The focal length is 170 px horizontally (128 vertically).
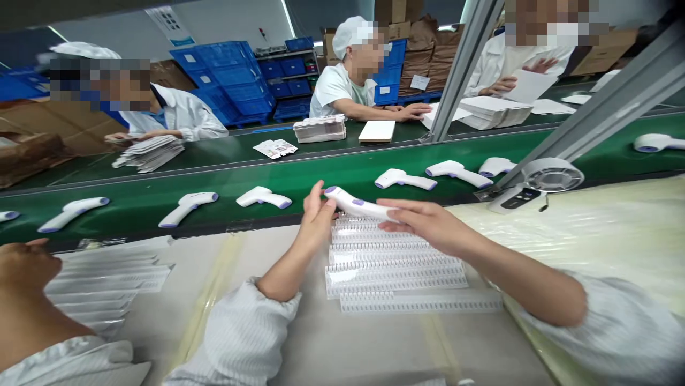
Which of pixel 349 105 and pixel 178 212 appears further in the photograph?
pixel 349 105

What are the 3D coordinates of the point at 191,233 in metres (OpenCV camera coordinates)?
(-0.390, 0.143, 0.414)

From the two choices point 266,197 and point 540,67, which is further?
point 540,67

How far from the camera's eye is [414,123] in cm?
80.1

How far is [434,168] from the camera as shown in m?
0.47

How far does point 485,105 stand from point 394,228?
730 millimetres

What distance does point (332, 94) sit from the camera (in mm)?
788

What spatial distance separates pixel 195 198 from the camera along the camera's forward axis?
0.49 m

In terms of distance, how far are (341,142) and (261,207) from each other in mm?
441

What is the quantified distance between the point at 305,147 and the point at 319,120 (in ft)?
0.50

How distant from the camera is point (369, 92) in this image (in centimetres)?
97.1

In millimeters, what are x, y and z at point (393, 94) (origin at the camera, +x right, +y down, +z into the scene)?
(683, -1904, 2499)

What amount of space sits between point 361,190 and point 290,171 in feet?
0.86

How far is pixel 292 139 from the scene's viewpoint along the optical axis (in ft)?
2.44

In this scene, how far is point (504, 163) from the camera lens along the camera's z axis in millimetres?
453

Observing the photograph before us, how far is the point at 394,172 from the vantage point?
471 mm

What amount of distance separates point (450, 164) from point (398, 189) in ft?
0.54

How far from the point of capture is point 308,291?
0.29 m

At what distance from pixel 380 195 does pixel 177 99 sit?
3.886 ft

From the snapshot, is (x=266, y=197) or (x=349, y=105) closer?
(x=266, y=197)

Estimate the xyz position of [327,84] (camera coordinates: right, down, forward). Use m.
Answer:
(-0.098, -0.661, 0.785)
